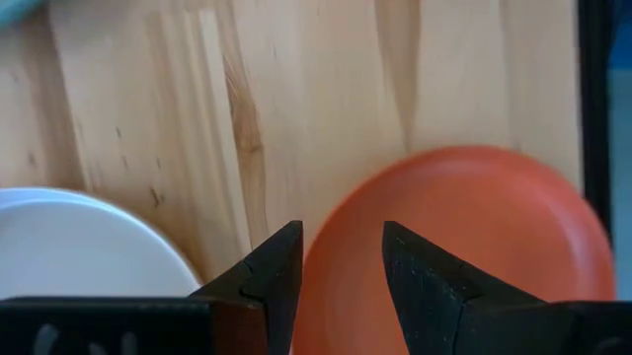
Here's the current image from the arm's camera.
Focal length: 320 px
How far away is the rust-orange plate seen at (464,232) from the hand's fingertips?
[A] 2.9 cm
[B] 13.4 cm
[C] 6.2 cm
-> B
